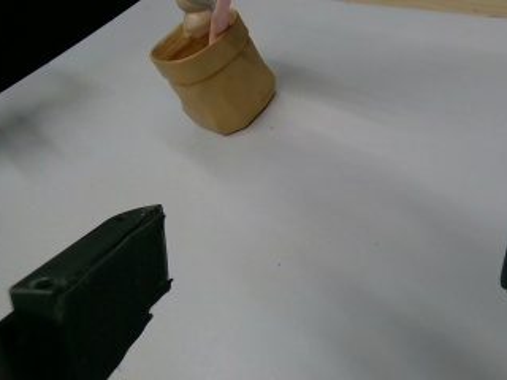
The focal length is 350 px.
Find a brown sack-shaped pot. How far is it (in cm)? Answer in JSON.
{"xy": [219, 75], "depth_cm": 26.1}
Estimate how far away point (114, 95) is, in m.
0.410
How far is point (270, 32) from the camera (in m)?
0.398
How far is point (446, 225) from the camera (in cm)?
19.9
